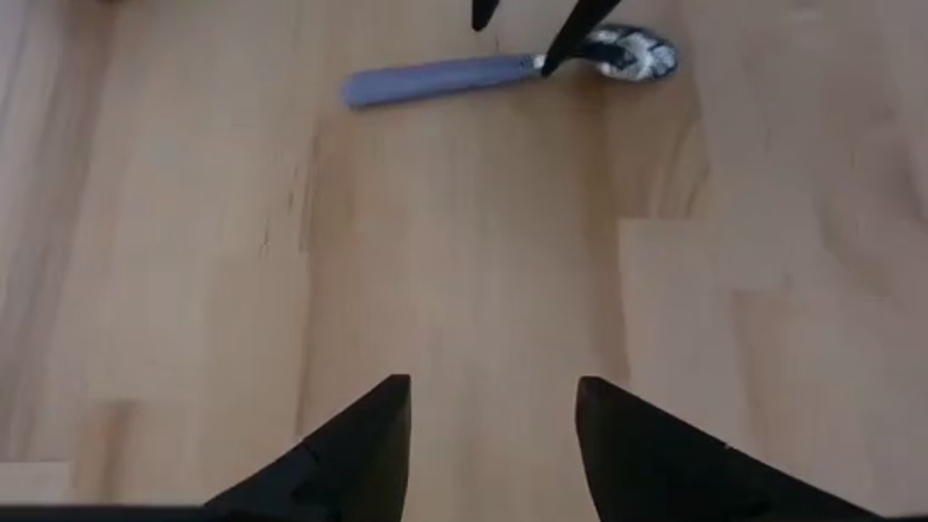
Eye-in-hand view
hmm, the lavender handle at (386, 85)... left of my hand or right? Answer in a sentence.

The lateral correction needed for the lavender handle is to the left.

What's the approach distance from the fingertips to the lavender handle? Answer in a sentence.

Ignoring sideways offset, the lavender handle is ahead of the fingertips along the tool axis by 18.4cm.

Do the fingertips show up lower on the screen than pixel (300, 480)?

No.

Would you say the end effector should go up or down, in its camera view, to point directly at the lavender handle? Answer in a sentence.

From the wrist cam's viewpoint, getting the tool on the lavender handle means going up.

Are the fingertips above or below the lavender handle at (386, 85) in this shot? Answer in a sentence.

In the shot, the fingertips are below the lavender handle at (386, 85).

